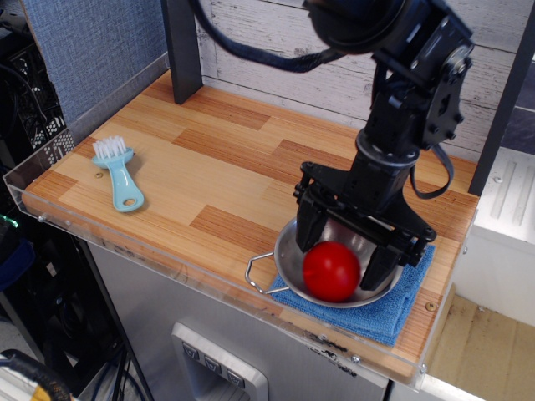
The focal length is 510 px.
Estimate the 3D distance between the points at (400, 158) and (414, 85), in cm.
4.5
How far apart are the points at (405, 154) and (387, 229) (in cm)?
6.7
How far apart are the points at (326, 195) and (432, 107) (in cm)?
11.7
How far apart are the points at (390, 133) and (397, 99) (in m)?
0.02
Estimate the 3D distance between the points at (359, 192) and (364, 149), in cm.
3.6
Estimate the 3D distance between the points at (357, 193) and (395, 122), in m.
0.06
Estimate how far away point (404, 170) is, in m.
0.31
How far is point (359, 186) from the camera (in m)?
0.33
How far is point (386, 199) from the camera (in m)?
0.33
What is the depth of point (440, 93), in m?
0.27
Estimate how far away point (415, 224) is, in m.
0.33
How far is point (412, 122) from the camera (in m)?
0.28
